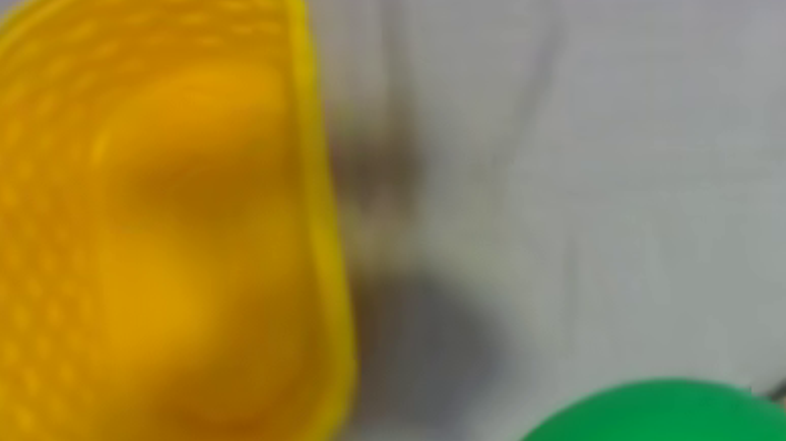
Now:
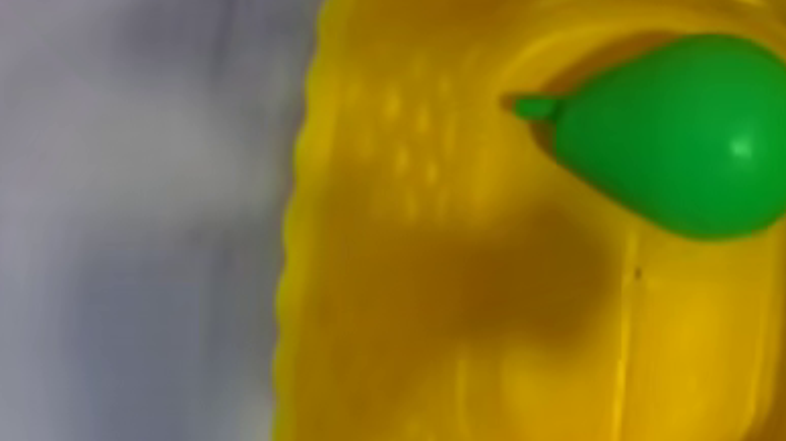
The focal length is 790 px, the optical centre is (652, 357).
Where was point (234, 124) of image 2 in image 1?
out of view
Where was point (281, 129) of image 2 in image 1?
hidden
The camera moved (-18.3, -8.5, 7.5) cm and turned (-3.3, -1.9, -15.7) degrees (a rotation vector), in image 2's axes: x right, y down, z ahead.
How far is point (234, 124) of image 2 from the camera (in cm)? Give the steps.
In image 1: out of view, so can't triangulate
Depth ≈ 26.0 cm
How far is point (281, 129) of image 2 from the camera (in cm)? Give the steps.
In image 1: hidden, so can't triangulate
Depth ≈ 26.2 cm
